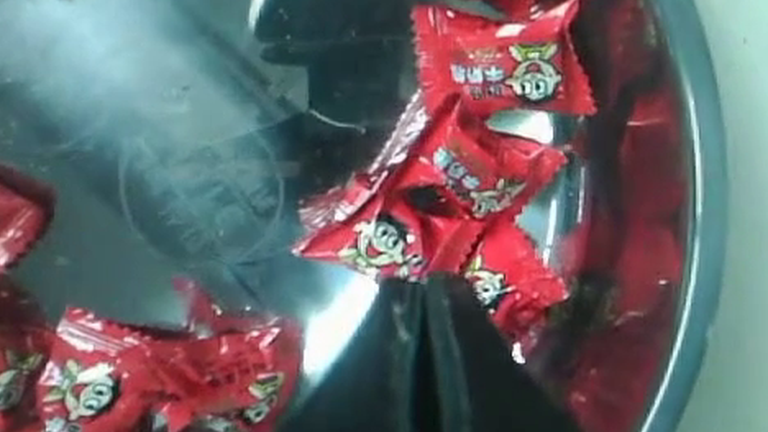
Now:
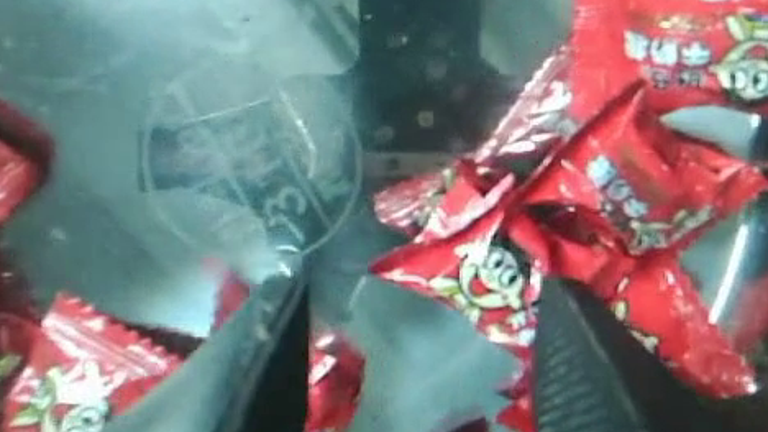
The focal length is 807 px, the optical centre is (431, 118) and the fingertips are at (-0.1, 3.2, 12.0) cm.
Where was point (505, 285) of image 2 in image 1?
[391, 247]
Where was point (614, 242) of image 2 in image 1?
[463, 210]
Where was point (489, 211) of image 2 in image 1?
[373, 197]
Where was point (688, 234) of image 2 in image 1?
[515, 199]
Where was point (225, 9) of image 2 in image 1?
[169, 83]
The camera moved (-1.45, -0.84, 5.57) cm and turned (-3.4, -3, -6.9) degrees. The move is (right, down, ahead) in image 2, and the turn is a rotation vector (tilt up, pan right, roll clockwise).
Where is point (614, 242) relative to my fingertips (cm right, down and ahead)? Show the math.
Same point in image 1: (463, 210)
Lens distortion: small
With the camera's turn undone = (463, 210) rotated by (3.4, 3, 6.9) degrees = (497, 168)
Disparity in x = 497 − 614 = -117 px
Pixels from centre = 497 − 431 = 66 px
Depth = (focal length × move right − pixels from centre × move ahead) / disparity = (807 × (-1.45) − 66 × 5.57) / (-117) = (-1170.15 − 367.62) / (-117) = -1537.77 / (-117) = 13.1 cm
Right of the camera = (x − centre x) × depth / focal length = (614 − 431) × 13.1 / 807 = 3.0 cm
Down from the camera = (y − centre y) × depth / focal length = (242 − 118) × 13.1 / 807 = 2.0 cm
From the fingertips = (right, down, depth) − fingertips = (3.0, 2.0, 13.1) − (-0.1, 3.2, 12.0) = (3.1, -1.2, 1.1) cm
Between the fingers? maybe
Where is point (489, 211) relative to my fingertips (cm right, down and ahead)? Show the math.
Same point in image 1: (373, 197)
Lens distortion: small
With the camera's turn undone = (373, 197) rotated by (3.4, 3, 6.9) degrees = (409, 144)
Disparity in x = 409 − 489 = -80 px
Pixels from centre = 409 − 431 = -22 px
Depth = (focal length × move right − pixels from centre × move ahead) / disparity = (807 × (-1.45) − (-22) × 5.57) / (-80) = (-1170.15 − (-122.54)) / (-80) = -1047.61 / (-80) = 13.1 cm
Right of the camera = (x − centre x) × depth / focal length = (489 − 431) × 13.1 / 807 = 0.9 cm
Down from the camera = (y − centre y) × depth / focal length = (211 − 118) × 13.1 / 807 = 1.5 cm
From the fingertips = (right, down, depth) − fingertips = (0.9, 1.5, 13.1) − (-0.1, 3.2, 12.0) = (1.0, -1.7, 1.1) cm
Between the fingers? no
